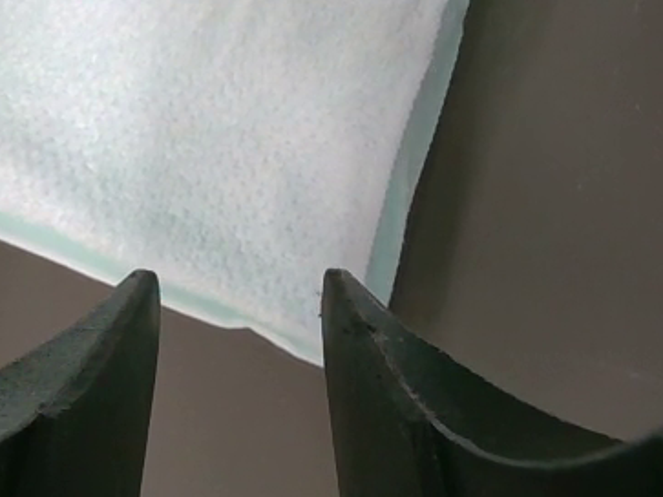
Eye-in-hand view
> Report the depth value at point column 472, row 77. (Unit: cm) No need to be exact.
Measured from the camera, point column 472, row 77 is 20 centimeters away.
> Report the depth value at point column 601, row 494. (Unit: cm) No need to be exact.
Measured from the camera, point column 601, row 494 is 4 centimeters away.
> Report the depth value at point column 464, row 348. (Unit: cm) No need to be exact.
Measured from the camera, point column 464, row 348 is 21 centimeters away.
> Report the depth value at point column 455, row 452. (Unit: cm) No need to be exact.
Measured from the camera, point column 455, row 452 is 7 centimeters away.
> Report the depth value at point column 386, row 105. (Unit: cm) No need to be exact.
Measured from the camera, point column 386, row 105 is 20 centimeters away.
> Report the depth value at point column 450, row 0. (Unit: cm) No need to be exact.
Measured from the camera, point column 450, row 0 is 18 centimeters away.
